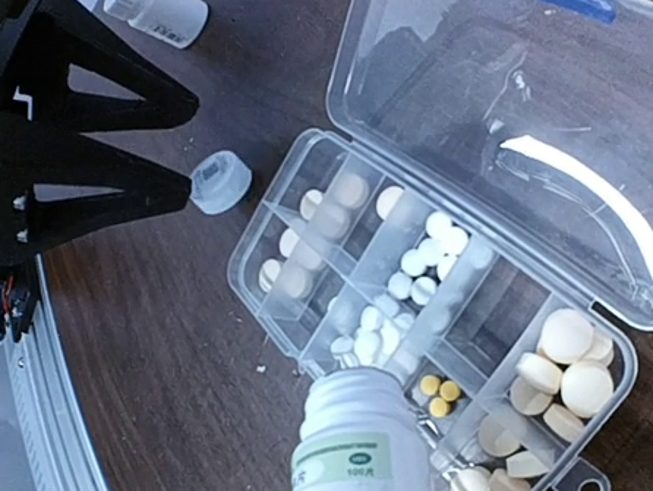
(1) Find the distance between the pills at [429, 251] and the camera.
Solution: About 5.7 inches.
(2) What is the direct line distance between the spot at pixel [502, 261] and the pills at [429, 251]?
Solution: About 0.9 inches.
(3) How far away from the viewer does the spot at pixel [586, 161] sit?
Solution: About 4.7 inches.
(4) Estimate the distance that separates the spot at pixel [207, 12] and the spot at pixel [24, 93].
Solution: About 5.7 inches.
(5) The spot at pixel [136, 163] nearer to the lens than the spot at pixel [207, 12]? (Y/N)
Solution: Y.
